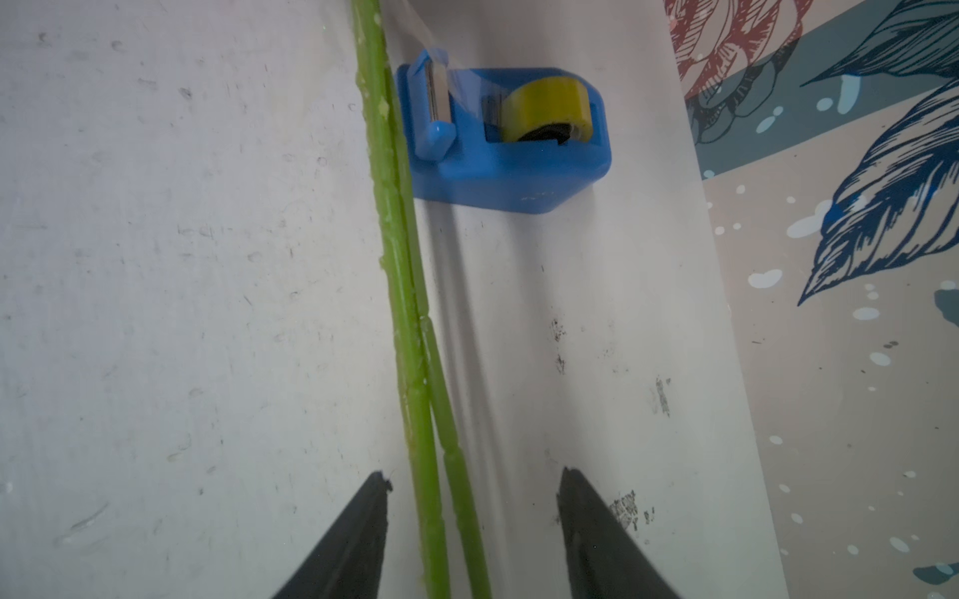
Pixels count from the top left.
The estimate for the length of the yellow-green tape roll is 4.2 centimetres.
